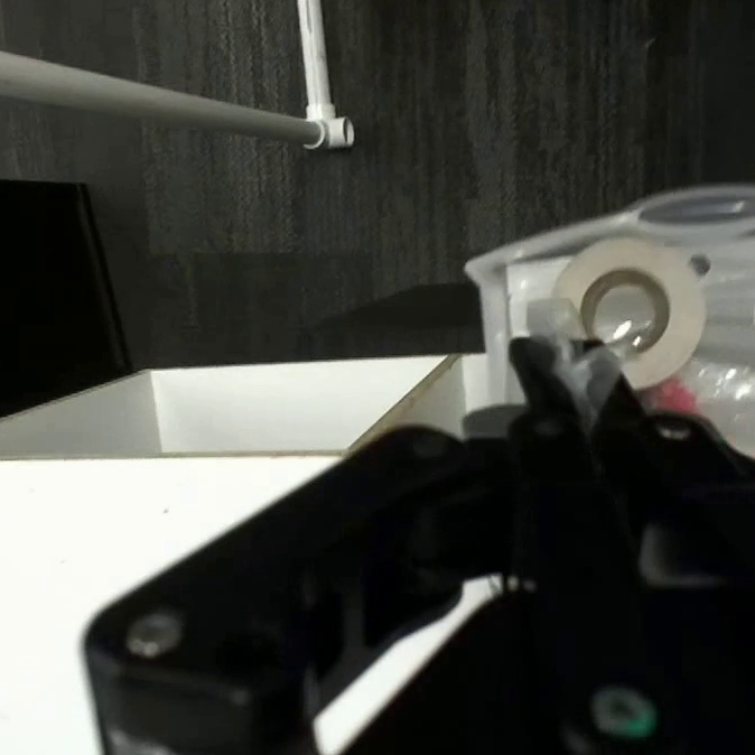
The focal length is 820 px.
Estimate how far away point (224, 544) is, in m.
0.098
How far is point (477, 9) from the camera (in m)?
1.111
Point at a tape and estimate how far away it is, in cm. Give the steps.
Pixel: (632, 275)
Edges: (593, 244), (691, 356)
Span in the image = sqrt((691 - 593)^2 + (356 - 244)^2) = 149 px
True span: about 5.3 cm
Depth = focal length * true span / span in the image = 820 * 5.3 / 149 = 29.2 cm
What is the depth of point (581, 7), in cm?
107.8
